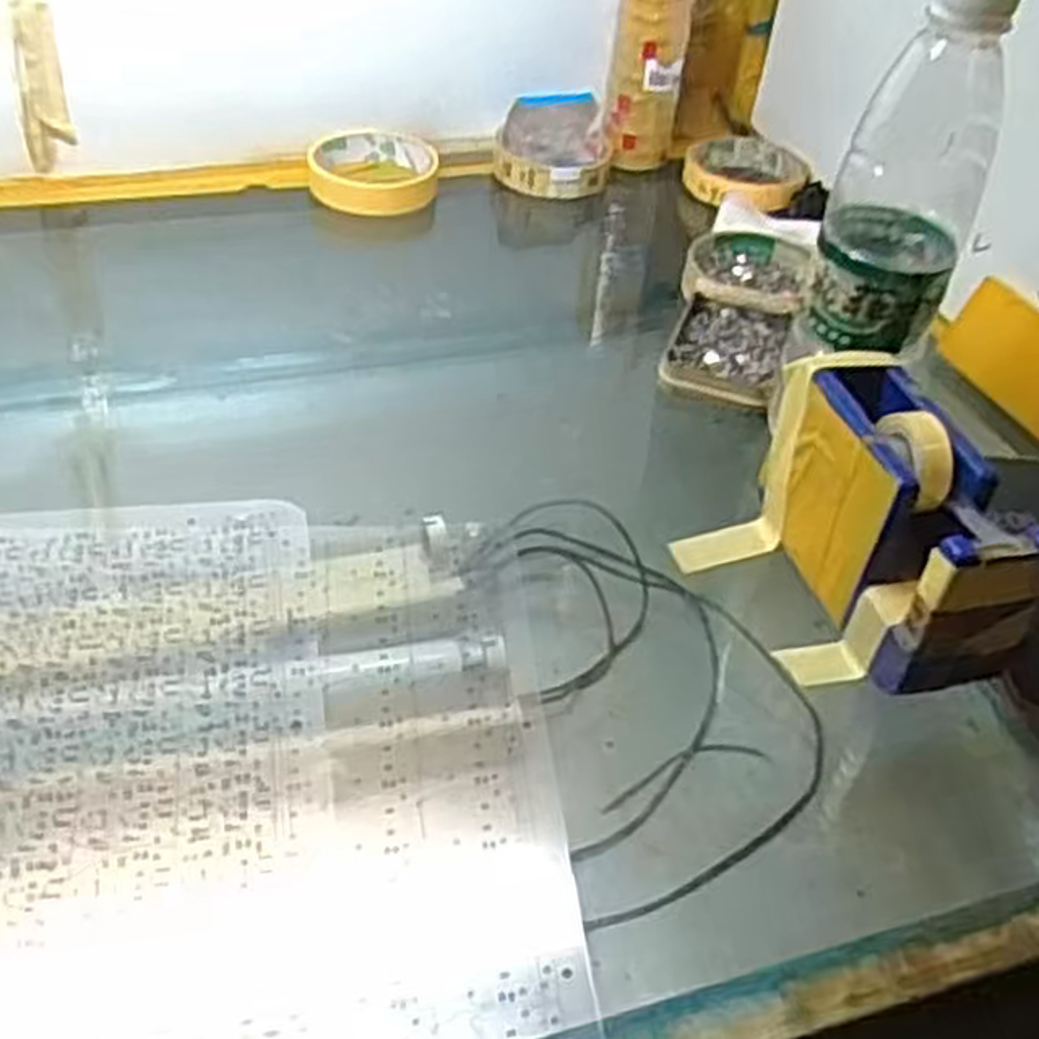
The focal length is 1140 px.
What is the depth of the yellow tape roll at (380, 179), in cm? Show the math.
Opposite edges: (307, 173), (439, 173)
Actual size: about 9.0 cm
Size in pixels = 439 - 307 = 132 px
Depth = focal length * actual size / size in pixels = 1140 * 9.0 / 132 = 77.7 cm
